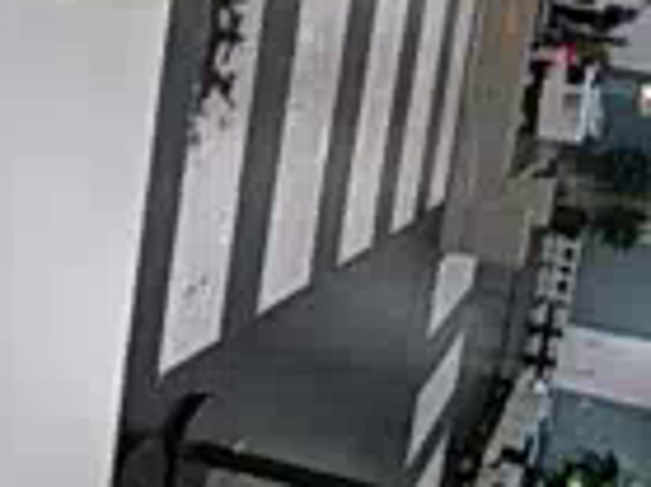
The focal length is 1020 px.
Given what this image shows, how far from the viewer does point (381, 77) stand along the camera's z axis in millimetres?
4420

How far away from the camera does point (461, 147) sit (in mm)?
6826

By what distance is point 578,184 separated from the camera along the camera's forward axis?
602.37 inches

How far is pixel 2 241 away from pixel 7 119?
0.07 metres

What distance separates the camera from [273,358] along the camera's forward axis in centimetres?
375.5

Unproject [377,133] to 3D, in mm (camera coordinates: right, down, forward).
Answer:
(232, -504, 4560)

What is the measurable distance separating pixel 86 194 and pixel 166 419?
231.0 centimetres

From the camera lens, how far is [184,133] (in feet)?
8.54

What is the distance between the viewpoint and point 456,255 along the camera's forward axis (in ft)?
24.94

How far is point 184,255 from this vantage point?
2.77 m

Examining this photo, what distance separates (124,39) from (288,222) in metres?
2.91

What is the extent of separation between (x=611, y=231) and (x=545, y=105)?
652.1 cm

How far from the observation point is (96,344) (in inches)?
28.50

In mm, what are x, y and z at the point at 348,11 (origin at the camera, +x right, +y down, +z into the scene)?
(88, -878, 3765)

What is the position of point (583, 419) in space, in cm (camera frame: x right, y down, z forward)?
(391.6, 263.9, 1572.2)

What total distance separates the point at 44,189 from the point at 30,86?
69 mm

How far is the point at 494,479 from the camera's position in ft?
33.49
